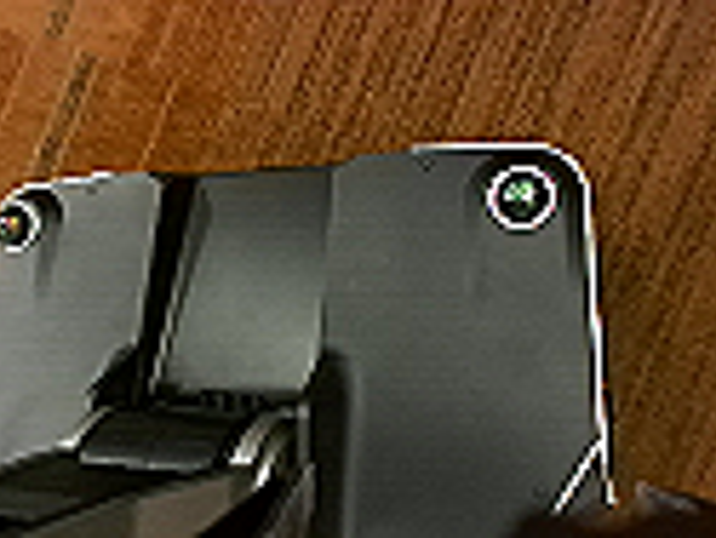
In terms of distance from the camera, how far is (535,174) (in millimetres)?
425

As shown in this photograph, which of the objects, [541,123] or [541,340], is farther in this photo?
[541,123]

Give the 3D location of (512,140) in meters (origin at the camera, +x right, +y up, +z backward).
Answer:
(0.216, 0.180, -0.708)

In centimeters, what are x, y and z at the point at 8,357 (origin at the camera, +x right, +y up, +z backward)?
(-34.6, -8.9, -54.0)

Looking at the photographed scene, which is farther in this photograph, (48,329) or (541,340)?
(48,329)

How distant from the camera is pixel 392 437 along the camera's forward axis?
416 millimetres

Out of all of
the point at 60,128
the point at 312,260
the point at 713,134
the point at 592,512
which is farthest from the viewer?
the point at 60,128

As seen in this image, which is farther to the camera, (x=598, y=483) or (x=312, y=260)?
(x=312, y=260)

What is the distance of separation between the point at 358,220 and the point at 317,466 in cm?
21.2

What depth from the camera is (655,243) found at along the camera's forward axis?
2.181 feet

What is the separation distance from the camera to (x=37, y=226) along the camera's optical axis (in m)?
0.582

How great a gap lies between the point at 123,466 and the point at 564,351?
1.070 feet

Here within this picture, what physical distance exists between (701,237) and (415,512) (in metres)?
0.530

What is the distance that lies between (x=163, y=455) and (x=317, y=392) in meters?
0.126

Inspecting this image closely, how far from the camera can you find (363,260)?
457mm

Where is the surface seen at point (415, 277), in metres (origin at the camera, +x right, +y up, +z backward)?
(0.049, -0.007, -0.441)

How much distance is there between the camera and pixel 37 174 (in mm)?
942

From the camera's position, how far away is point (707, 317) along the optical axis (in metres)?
0.641

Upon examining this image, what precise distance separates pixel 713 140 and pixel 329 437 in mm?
625

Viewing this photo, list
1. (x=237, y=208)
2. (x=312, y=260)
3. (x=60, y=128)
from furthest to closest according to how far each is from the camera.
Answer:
(x=60, y=128) → (x=237, y=208) → (x=312, y=260)

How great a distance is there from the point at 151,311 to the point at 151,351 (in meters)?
0.041

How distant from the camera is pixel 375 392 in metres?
0.428

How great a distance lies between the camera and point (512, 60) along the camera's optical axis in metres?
0.720
